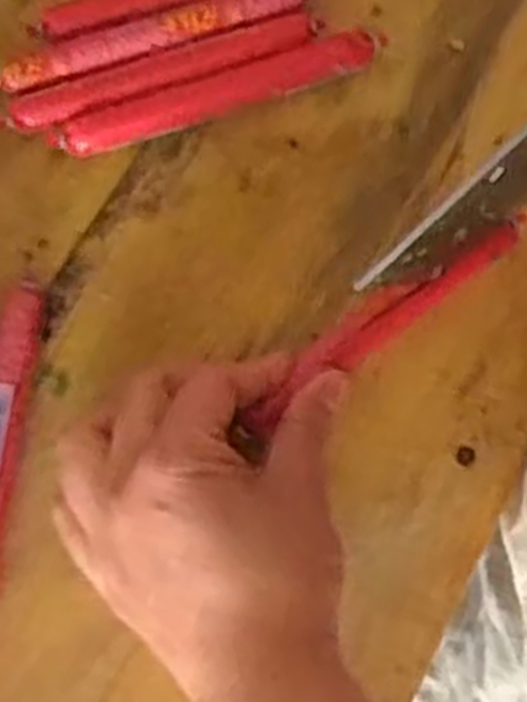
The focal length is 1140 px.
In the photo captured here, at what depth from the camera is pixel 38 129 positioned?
46.0cm

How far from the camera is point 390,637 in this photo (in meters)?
0.43

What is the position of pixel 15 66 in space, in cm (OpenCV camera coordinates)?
(-10.3, -11.8, 46.2)

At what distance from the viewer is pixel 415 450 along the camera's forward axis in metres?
0.44

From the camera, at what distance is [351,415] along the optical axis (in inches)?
17.56

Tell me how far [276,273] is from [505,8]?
157mm

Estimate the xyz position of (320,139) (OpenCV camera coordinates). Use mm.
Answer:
(24, -89, 474)

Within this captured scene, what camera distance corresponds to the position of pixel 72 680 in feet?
1.40

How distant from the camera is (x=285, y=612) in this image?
1.191 feet

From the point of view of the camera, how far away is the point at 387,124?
0.47m

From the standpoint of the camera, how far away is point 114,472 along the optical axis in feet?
1.33

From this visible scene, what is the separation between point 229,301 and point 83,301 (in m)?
0.06

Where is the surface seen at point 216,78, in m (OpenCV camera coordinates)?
(-0.020, -0.113, 0.463)

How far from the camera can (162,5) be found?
46.9 cm
